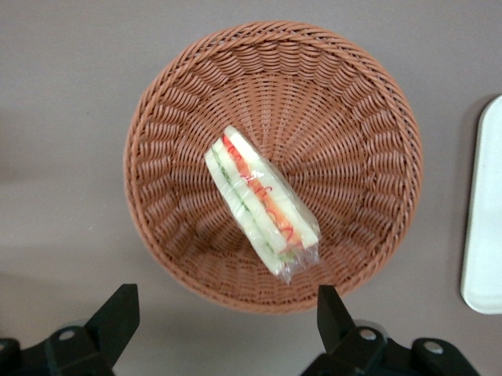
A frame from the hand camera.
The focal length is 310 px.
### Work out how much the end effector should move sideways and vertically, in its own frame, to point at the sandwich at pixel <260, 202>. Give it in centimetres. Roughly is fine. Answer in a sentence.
Aligning the claw with the sandwich at pixel <260, 202> in gripper coordinates takes 2 cm right and 3 cm up.

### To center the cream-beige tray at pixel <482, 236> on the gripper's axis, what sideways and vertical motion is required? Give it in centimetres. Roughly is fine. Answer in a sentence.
Aligning the claw with the cream-beige tray at pixel <482, 236> in the gripper's frame takes 29 cm right and 3 cm down.

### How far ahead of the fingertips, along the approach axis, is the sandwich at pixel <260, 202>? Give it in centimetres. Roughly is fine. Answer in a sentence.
The fingertips would draw even with the sandwich at pixel <260, 202> after a forward move of 10 cm.

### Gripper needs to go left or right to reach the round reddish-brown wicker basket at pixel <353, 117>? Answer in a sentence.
The side of the gripper that the round reddish-brown wicker basket at pixel <353, 117> is on is the right.

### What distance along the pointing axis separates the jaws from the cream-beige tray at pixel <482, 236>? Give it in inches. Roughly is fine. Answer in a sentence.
To be level with the cream-beige tray at pixel <482, 236>, the gripper must still advance 8 in.

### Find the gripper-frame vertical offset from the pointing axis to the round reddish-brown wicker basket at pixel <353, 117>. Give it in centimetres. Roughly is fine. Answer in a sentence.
The gripper's vertical error to the round reddish-brown wicker basket at pixel <353, 117>, expressed in its own frame, is 10 cm up.

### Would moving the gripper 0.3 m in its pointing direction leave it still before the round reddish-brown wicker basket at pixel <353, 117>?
No.

